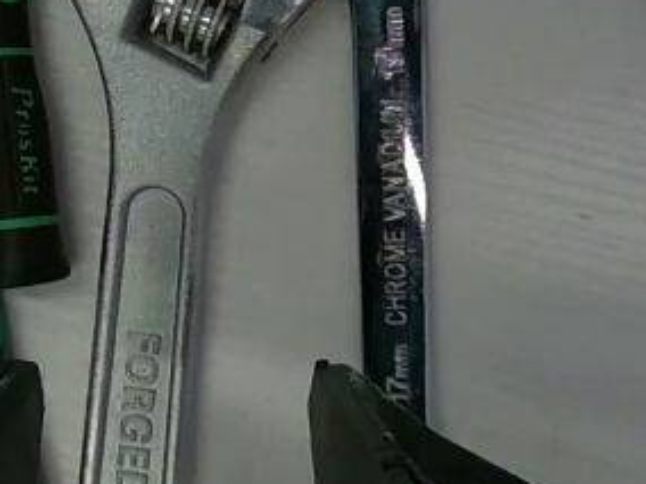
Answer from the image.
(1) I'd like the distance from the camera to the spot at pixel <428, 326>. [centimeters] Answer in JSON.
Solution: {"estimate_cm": 19.4}
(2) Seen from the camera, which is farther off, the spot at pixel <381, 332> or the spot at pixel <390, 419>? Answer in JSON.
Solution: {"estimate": "spot at pixel <381, 332>"}
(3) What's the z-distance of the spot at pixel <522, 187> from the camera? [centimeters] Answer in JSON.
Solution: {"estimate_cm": 19.1}
